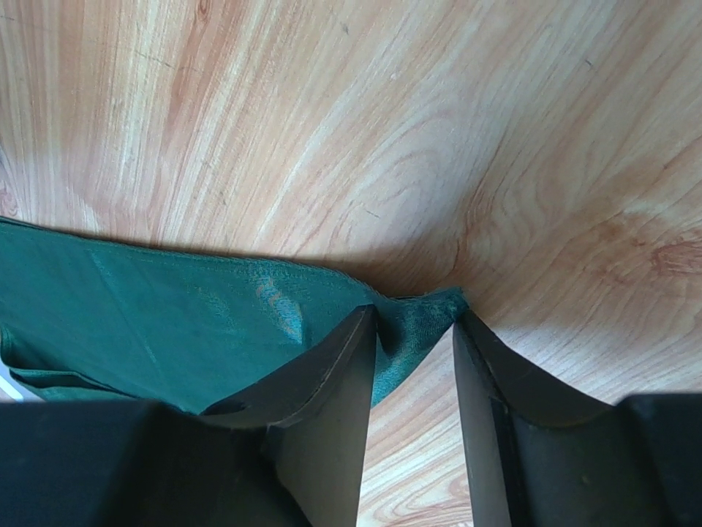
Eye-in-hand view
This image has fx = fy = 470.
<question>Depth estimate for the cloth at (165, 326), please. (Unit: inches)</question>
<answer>10.0 in</answer>
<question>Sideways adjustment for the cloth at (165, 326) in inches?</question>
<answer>5.4 in to the left</answer>
